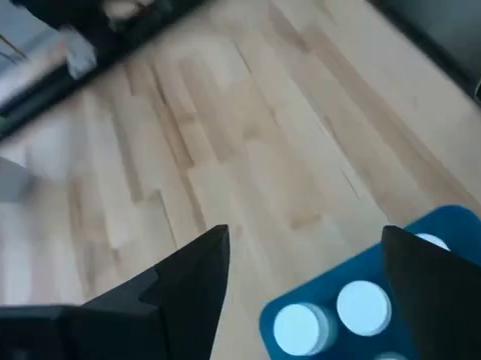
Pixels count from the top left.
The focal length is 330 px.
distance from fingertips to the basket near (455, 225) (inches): 8
